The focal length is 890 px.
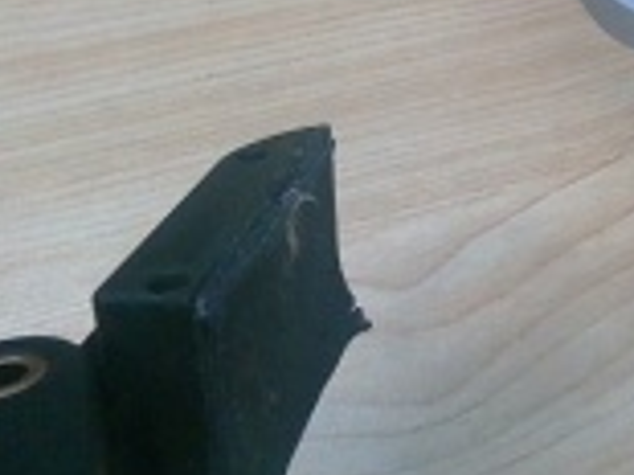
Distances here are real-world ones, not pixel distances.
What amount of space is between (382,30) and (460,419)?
102mm

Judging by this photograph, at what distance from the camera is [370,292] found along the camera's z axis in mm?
186

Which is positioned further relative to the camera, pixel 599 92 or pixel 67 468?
pixel 599 92

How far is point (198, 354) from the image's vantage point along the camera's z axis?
0.073 metres

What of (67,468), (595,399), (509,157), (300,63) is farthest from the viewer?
(300,63)

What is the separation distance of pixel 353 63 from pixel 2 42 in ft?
0.275

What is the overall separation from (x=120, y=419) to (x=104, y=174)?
0.455 feet

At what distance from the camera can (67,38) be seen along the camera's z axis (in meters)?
0.231

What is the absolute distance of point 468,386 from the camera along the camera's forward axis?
0.172 meters

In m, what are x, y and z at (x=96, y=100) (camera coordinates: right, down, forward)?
(-0.049, -0.032, 0.220)

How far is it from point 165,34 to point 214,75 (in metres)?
0.019

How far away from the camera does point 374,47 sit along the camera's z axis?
220 millimetres

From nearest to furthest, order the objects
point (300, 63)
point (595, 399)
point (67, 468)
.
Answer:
point (67, 468) < point (595, 399) < point (300, 63)

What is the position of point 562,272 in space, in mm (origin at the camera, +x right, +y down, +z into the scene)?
(51, 8, 182)

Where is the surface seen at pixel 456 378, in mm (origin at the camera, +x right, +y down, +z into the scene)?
(27, 27, 174)

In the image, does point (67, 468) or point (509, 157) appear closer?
point (67, 468)

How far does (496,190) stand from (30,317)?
0.097 meters

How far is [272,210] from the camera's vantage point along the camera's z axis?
0.085 meters

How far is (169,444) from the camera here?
0.076 m

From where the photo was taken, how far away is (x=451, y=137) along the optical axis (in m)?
0.203

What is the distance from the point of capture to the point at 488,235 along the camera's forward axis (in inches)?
7.45

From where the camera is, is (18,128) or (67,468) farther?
(18,128)
